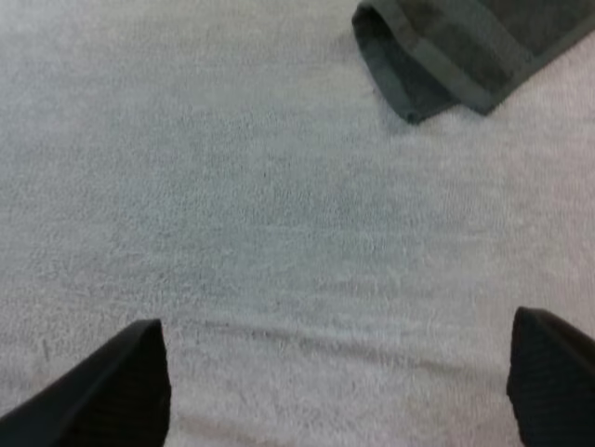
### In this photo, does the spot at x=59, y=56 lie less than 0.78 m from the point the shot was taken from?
yes

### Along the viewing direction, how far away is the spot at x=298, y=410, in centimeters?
About 37.7 cm.

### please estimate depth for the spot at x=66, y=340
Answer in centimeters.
44.3 cm.

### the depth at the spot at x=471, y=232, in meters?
It's roughly 0.402 m from the lens.

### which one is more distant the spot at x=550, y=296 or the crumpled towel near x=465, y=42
the crumpled towel near x=465, y=42

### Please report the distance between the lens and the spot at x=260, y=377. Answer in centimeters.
Maybe 39.3 cm.

